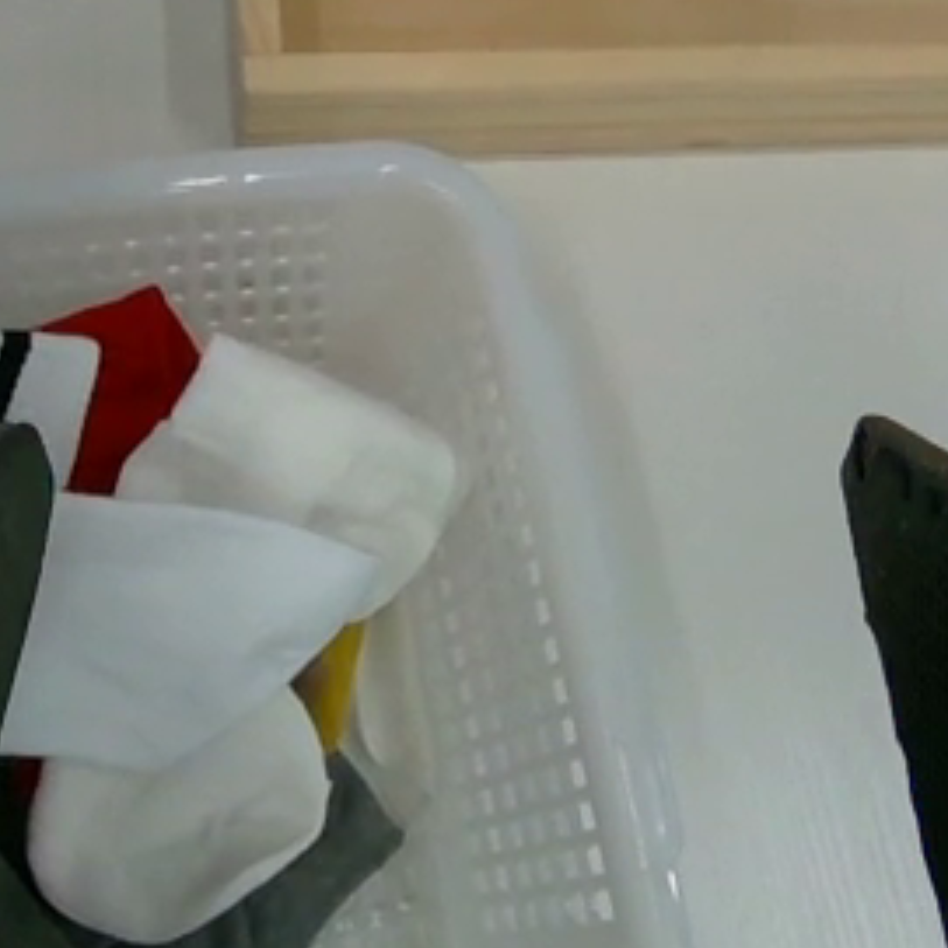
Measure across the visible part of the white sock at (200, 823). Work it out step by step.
True span ≈ 8.1 cm
Opposite edges: (33, 877), (326, 784)
Span in pixels = √((326 - 33)² + (877 - 784)²) = 307 px
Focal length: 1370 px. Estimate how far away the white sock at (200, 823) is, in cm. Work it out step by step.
Distance = focal length · true span / span in pixels = 1370 · 8.1 / 307 = 36.1 cm
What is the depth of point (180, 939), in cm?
36.7
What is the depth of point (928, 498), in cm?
12.2
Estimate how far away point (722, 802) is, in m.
0.430
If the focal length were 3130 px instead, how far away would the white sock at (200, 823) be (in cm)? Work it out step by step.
Distance = focal length · true span / span in pixels = 3130 · 8.1 / 307 = 82.6 cm
